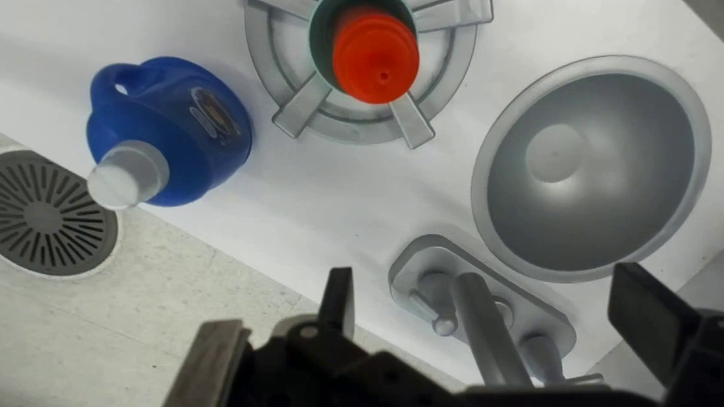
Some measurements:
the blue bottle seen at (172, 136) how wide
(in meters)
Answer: about 0.093 meters
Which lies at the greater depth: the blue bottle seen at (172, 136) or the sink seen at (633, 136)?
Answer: the sink
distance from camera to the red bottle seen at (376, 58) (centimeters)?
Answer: about 21.6 centimeters
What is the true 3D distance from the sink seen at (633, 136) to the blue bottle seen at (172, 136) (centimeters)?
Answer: about 29.7 centimeters
